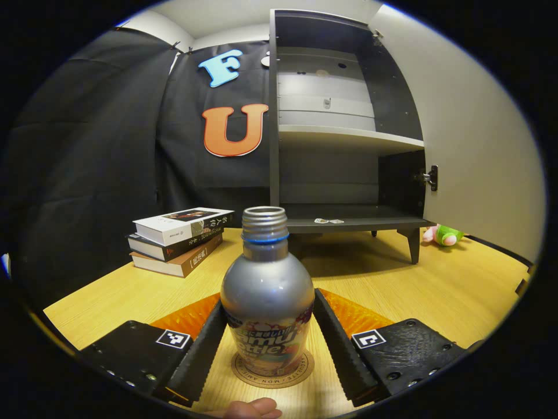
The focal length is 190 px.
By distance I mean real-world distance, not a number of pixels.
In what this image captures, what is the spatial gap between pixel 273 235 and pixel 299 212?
0.345 metres

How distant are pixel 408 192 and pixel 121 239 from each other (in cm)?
102.0

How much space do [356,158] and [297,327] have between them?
1.902 feet

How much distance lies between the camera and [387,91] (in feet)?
1.283

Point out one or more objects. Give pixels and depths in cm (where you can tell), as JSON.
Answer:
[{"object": "bottle", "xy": [267, 302], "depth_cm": 9.2}, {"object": "coaster", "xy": [272, 382]}]

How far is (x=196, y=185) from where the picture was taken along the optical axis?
29.66 inches

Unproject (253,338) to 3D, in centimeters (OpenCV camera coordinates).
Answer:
(-1.7, 9.7, 9.5)

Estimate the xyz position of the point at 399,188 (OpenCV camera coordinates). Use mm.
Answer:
(333, -65, 434)

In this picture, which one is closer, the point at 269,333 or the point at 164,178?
the point at 269,333

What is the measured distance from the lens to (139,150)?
2.015 ft

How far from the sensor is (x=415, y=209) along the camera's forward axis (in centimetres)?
36.3

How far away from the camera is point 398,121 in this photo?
0.393 meters

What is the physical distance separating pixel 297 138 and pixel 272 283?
13.05 inches

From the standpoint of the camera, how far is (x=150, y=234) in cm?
34.8

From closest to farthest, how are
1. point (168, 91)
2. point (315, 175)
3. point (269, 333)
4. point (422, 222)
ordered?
point (269, 333) → point (422, 222) → point (315, 175) → point (168, 91)

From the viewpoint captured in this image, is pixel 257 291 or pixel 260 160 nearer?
pixel 257 291

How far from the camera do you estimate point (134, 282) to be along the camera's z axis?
0.929 feet

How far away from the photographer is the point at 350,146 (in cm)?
40.1
